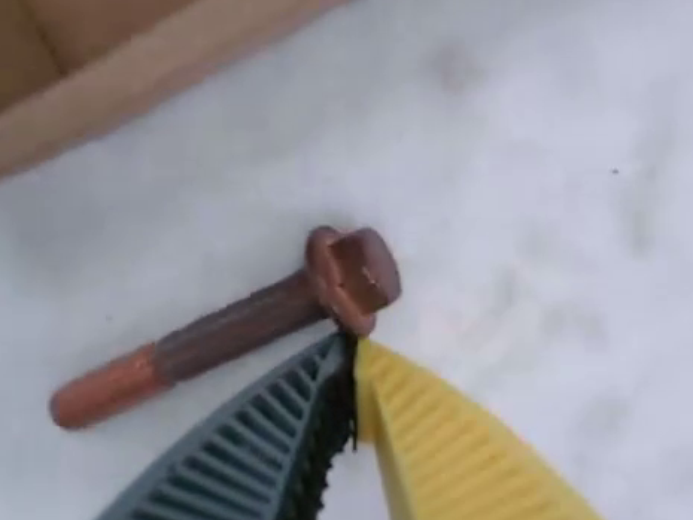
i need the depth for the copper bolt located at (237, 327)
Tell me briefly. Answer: About 5.0 inches from the camera.
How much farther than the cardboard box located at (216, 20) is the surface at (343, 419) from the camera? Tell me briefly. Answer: Close to 1.6 inches.
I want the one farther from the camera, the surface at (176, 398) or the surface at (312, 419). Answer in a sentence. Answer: It's the surface at (176, 398).
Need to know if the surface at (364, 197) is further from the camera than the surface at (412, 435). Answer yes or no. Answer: Yes
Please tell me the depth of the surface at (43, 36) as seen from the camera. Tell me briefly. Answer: Somewhere near 4.7 inches.
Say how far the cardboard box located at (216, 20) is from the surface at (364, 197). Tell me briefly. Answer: roughly 2.1 inches
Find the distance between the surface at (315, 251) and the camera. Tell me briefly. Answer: Roughly 4.6 inches from the viewpoint.
